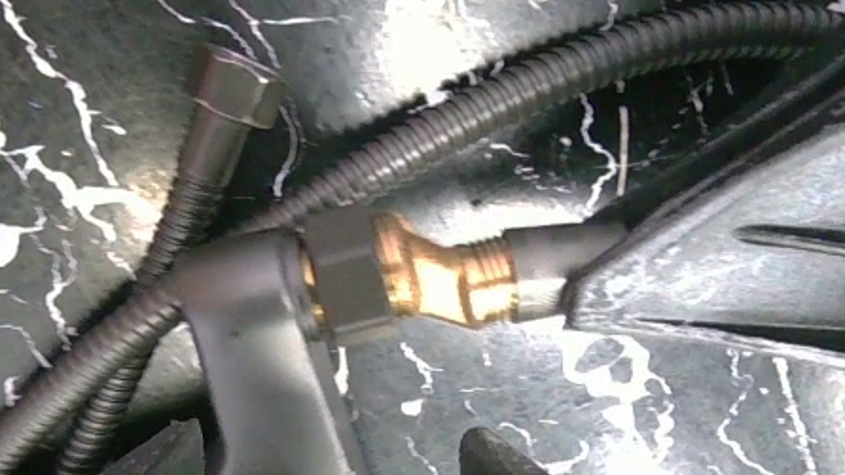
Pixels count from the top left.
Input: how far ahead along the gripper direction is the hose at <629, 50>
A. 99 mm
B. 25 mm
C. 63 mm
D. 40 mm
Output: A
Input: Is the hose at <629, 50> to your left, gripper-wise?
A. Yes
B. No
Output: B
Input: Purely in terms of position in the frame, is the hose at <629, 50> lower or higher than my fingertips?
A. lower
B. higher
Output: B
